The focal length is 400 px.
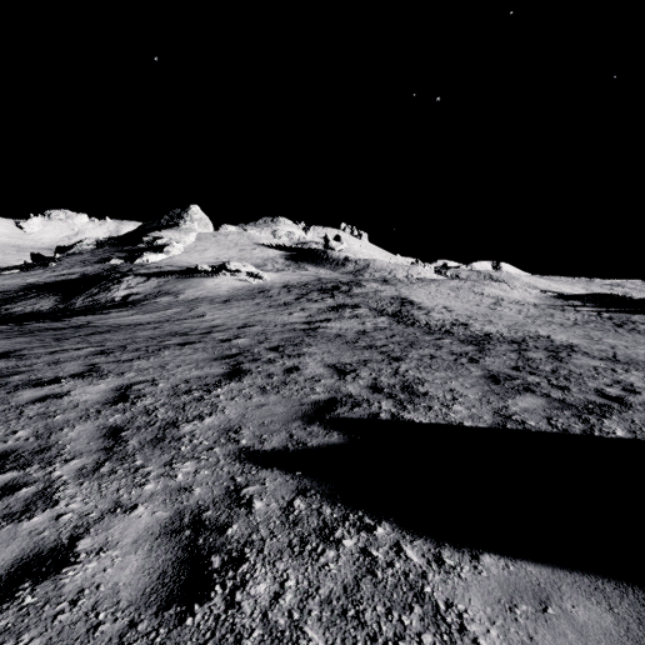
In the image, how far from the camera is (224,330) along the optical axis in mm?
14054

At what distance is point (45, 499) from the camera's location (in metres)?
3.37

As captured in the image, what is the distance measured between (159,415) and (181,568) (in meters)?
3.06

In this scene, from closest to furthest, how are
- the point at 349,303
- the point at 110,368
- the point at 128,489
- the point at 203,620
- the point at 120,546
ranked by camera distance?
the point at 203,620
the point at 120,546
the point at 128,489
the point at 110,368
the point at 349,303

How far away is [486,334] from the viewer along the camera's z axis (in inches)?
646

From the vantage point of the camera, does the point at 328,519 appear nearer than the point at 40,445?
Yes

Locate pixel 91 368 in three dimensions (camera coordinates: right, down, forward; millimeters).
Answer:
(-4557, 911, 7861)

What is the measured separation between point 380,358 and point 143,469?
685 cm

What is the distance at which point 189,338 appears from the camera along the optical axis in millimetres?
12242

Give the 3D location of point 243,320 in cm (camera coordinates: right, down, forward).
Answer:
(-343, -6, 1728)

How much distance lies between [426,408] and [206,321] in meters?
12.8

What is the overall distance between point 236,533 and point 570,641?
2177 millimetres

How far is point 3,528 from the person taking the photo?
298 cm

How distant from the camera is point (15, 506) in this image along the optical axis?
3.25m

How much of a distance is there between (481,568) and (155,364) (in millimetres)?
7283

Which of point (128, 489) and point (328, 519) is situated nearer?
point (328, 519)

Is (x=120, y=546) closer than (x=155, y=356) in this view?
Yes

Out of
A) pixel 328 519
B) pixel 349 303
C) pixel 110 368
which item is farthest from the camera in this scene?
pixel 349 303

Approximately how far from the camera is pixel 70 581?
2.50m

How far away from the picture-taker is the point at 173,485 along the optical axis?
3.66m

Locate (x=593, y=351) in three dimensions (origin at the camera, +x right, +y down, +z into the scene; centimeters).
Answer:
(890, 98, 1323)

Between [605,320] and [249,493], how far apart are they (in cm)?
2982

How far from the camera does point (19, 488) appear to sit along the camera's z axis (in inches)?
139
